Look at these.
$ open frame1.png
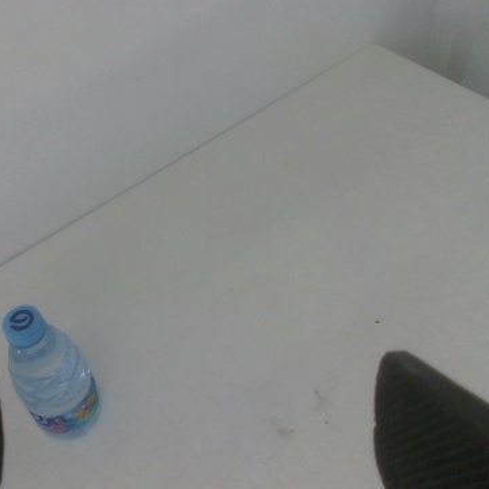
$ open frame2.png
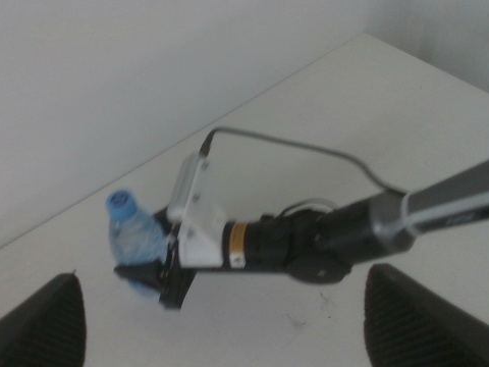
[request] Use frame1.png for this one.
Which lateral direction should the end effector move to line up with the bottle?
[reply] left
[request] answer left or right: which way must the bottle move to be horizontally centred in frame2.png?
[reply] right
